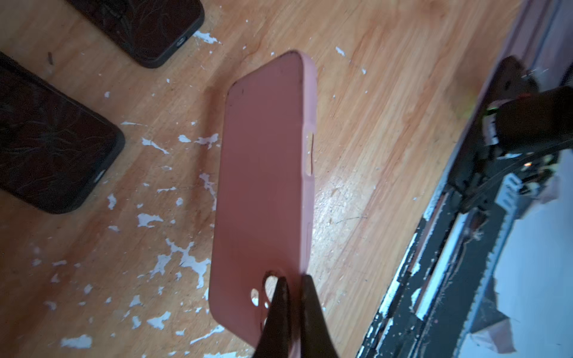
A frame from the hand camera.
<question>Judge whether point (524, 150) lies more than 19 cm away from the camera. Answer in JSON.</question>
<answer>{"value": true}</answer>
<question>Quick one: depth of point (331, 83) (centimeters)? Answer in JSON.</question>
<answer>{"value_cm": 21.4}</answer>
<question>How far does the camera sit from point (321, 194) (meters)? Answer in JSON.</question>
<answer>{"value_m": 0.206}</answer>
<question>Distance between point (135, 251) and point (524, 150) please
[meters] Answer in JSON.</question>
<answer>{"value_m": 0.423}</answer>
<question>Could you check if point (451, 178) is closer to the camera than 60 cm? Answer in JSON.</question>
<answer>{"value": true}</answer>
